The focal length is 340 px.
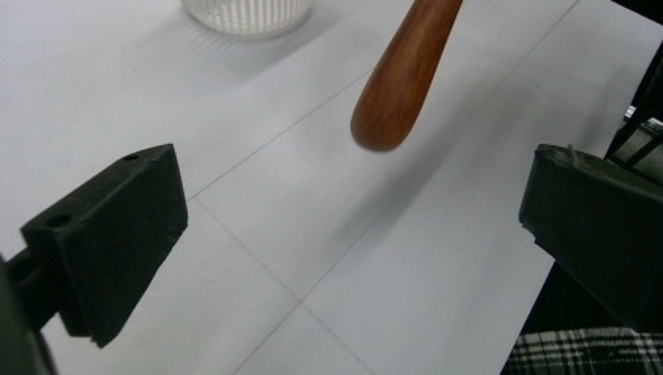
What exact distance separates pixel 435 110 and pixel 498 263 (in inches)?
5.29

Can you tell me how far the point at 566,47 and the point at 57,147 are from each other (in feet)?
1.59

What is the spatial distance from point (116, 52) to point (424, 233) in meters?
0.27

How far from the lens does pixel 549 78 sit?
1.114 feet

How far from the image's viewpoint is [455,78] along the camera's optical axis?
0.31 meters

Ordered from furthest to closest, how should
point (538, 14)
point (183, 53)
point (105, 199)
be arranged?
point (538, 14) → point (183, 53) → point (105, 199)

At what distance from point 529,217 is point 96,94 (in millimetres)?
276

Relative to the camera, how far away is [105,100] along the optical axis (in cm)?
23.7

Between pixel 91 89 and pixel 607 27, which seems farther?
pixel 607 27

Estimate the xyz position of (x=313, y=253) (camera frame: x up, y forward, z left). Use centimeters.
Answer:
(-4.0, 20.7, 1.1)

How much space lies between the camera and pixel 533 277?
22.5 centimetres

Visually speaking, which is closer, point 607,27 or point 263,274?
point 263,274

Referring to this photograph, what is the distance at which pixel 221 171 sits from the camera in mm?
226

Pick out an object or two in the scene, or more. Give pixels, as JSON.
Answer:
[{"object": "basket", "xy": [246, 11]}]

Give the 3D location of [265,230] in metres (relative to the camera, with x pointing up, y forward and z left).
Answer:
(-0.026, 0.210, 0.041)

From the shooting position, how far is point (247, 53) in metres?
0.28

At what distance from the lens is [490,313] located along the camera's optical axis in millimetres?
206

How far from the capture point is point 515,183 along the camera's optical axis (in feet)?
0.86
